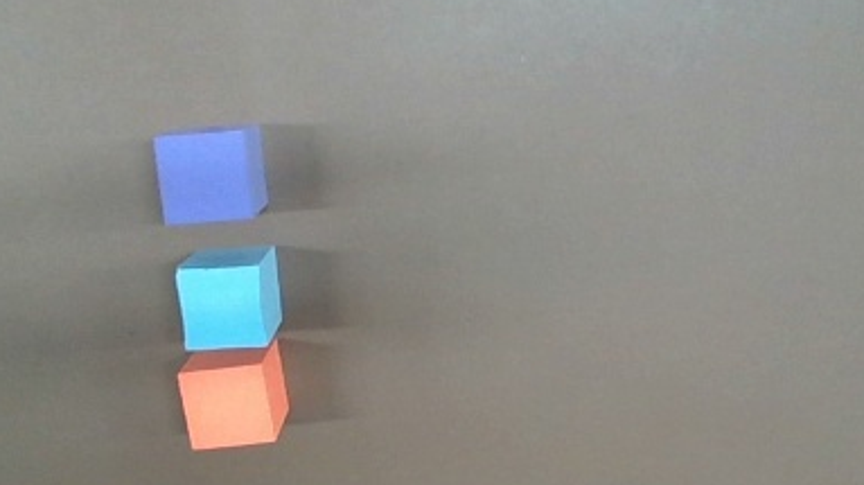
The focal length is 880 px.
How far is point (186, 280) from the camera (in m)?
0.602
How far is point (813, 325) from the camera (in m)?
0.664
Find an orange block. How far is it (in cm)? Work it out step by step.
Pixel: (233, 389)
Opposite edges: (227, 350), (241, 444)
Size in the image = √((241 − 227)² + (444 − 350)²) = 95 px
Actual size ≈ 6.9 cm
Distance from the camera = focal length × actual size ÷ size in the image = 880 × 6.9 ÷ 95 = 63.9 cm
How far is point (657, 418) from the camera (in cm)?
68.5
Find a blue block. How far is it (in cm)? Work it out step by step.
Pixel: (208, 168)
Opposite edges: (159, 180), (262, 171)
Size in the image = √((262 − 159)² + (180 − 171)²) = 103 px
Actual size ≈ 6.9 cm
Distance from the camera = focal length × actual size ÷ size in the image = 880 × 6.9 ÷ 103 = 59.0 cm
